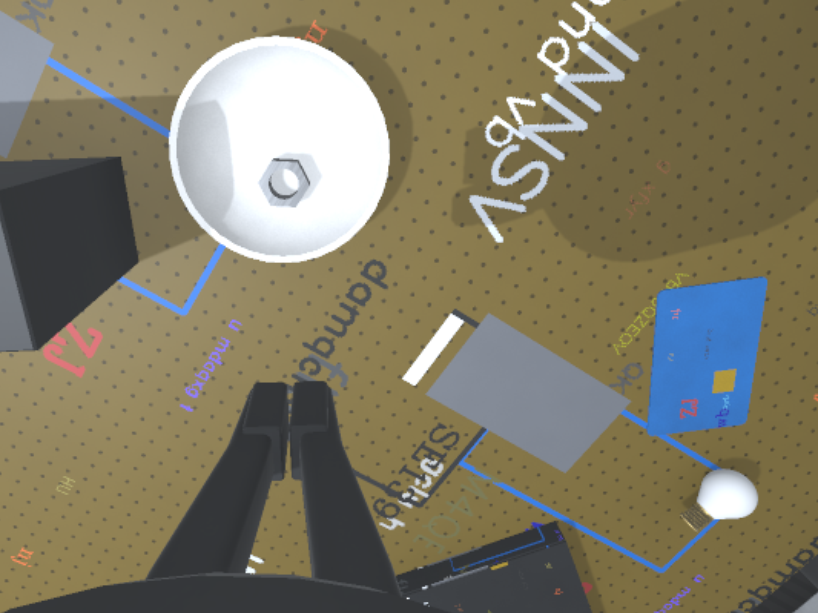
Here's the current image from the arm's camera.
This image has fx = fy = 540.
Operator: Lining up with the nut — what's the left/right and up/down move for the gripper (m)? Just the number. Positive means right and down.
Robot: [-0.008, -0.035]
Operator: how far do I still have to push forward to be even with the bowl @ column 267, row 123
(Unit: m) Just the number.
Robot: 0.120
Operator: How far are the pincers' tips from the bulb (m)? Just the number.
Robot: 0.273
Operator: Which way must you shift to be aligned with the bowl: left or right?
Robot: left
